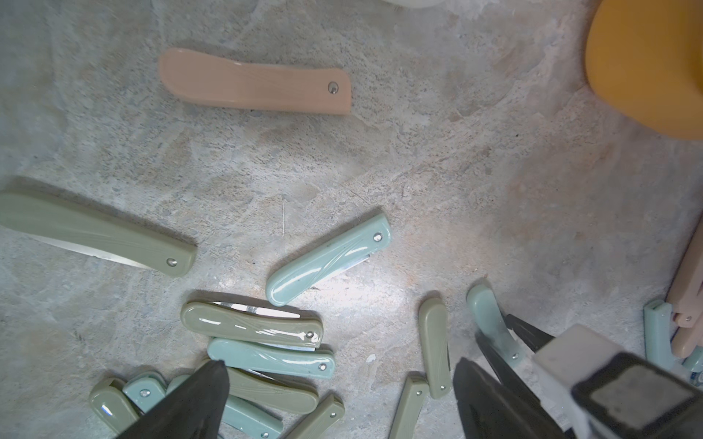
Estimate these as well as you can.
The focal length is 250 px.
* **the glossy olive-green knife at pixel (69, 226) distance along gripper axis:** 5.9 centimetres.
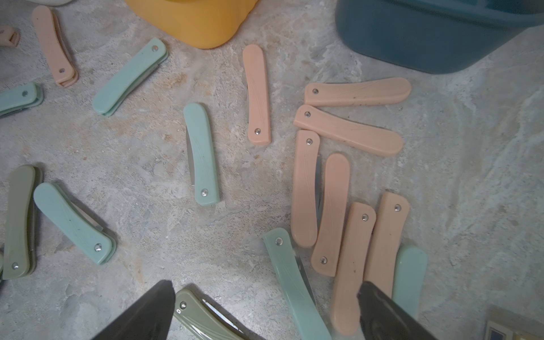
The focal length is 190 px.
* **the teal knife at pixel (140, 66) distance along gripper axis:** 17.4 centimetres.
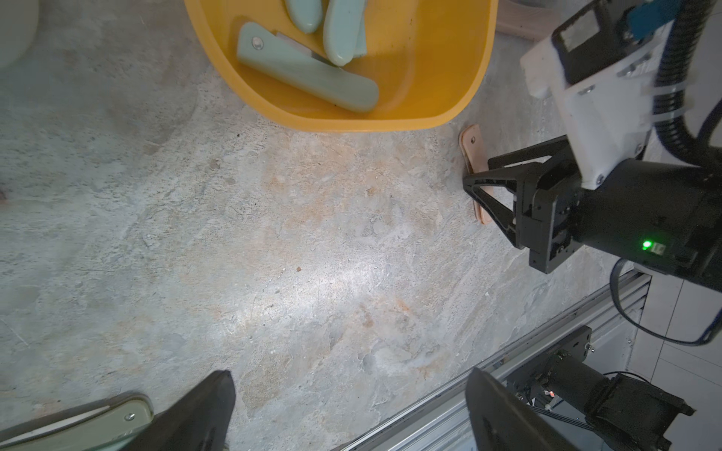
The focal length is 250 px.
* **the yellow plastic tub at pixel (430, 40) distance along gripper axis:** 16.1 centimetres.
